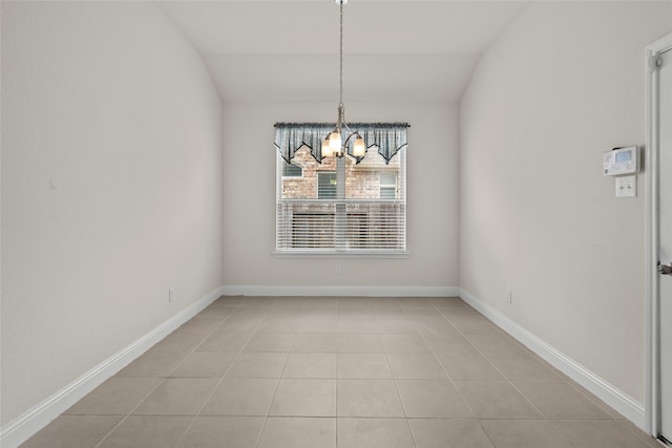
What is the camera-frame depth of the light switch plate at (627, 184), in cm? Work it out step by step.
Opposite edges: (626, 175), (626, 197)
Actual size across the line of sight: about 12.5 cm
Size in the image = 197 - 175 = 22 px
Focal length: about 360 px
Distance from the camera = focal length * actual size / size in the image = 360 * 12.5 / 22 = 204.5 cm
